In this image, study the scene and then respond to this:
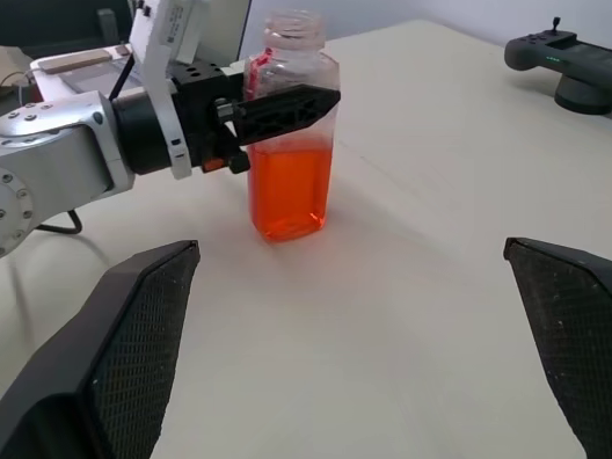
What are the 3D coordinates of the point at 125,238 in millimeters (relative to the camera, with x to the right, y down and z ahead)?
(-139, 7, 351)

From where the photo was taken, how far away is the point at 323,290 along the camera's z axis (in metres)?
0.311

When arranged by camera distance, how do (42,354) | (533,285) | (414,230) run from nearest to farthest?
(42,354) < (533,285) < (414,230)

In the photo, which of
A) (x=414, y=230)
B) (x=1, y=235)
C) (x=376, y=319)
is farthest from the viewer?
(x=414, y=230)

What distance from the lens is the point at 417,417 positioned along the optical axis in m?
0.240

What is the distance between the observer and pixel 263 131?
277 mm

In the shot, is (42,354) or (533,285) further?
(533,285)

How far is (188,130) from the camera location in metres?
0.268

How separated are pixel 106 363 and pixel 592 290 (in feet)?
0.248

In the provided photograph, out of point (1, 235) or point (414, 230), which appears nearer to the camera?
point (1, 235)

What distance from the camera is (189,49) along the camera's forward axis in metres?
0.242

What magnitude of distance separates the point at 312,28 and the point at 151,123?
0.109 m

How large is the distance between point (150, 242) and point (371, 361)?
0.617 ft

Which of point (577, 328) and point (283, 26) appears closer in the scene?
point (577, 328)

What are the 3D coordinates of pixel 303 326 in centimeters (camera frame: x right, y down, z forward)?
(-0.2, 6.0, 28.7)

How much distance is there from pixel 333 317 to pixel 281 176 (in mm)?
99

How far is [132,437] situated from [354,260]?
0.271 metres

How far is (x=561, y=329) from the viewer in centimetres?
8.2

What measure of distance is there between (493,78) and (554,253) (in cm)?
57.6

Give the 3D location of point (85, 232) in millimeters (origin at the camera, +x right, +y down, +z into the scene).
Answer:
(-173, 2, 356)

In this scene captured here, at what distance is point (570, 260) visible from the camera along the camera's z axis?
0.267 feet

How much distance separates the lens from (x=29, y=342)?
0.277 m

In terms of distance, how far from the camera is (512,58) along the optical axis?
21.11 inches
